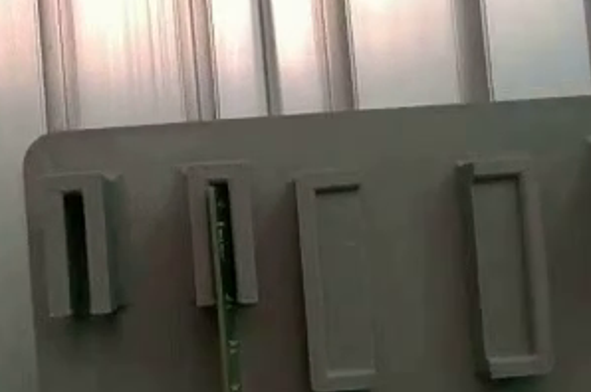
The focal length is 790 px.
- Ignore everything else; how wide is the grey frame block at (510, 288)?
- 0.019 meters
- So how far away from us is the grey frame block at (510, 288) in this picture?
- 0.210 meters
